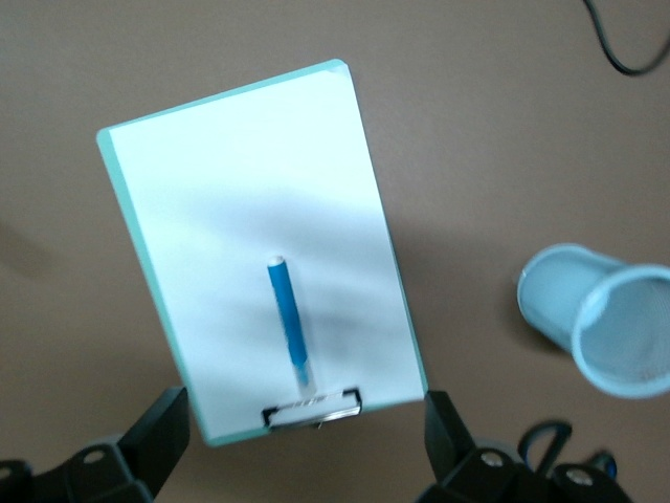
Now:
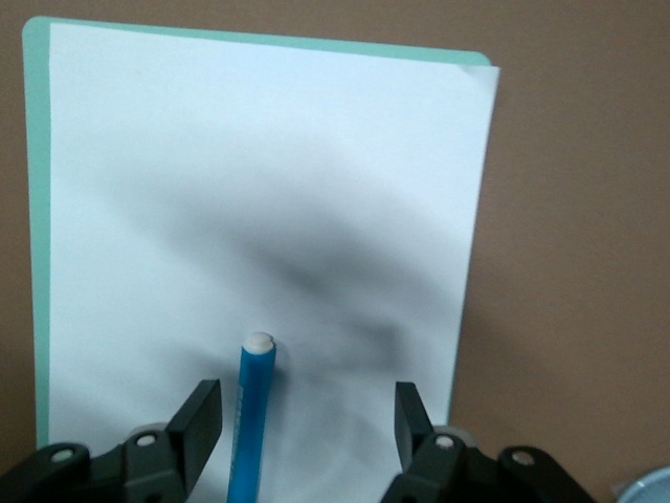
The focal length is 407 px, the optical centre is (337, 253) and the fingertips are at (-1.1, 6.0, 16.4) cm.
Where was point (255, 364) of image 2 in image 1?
[277, 271]
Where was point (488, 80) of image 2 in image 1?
[345, 71]
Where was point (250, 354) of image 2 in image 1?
[272, 267]
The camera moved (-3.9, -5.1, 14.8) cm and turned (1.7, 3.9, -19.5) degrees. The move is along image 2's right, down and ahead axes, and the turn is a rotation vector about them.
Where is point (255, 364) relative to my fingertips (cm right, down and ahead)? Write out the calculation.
In image 1: (277, 271)
Lens distortion: small
With the camera's turn undone = (277, 271) rotated by (-1.7, -3.9, 19.5) degrees = (244, 257)
Disparity in y = 257 - 364 = -107 px
Pixels from centre = 257 - 253 = 4 px
Depth = (focal length * move down - pixels from centre * move ahead) / disparity = (407 * (-5.1) - 4 * 14.8) / (-107) = (-2075.7 - 59.2) / (-107) = -2134.9 / (-107) = 20.0 cm
Right of the camera = (x - centre x) * depth / focal length = (255 - 337) * 20.0 / 407 = -4.0 cm
Down from the camera = (y - centre y) * depth / focal length = (364 - 253) * 20.0 / 407 = 5.5 cm
Offset = (right, down, depth) - fingertips = (-4.0, 5.5, 20.0) - (-1.1, 6.0, 16.4) = (-2.9, -0.5, 3.6) cm
Between the fingers? no
